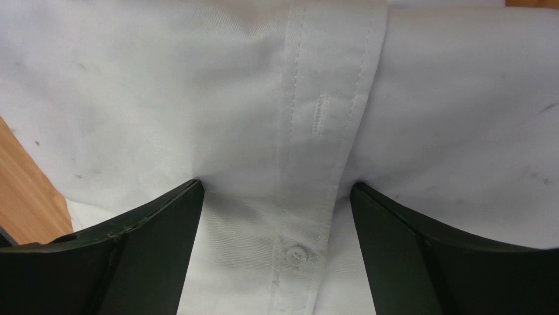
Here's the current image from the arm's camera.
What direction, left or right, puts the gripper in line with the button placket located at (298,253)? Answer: right
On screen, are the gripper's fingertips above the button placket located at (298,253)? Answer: yes
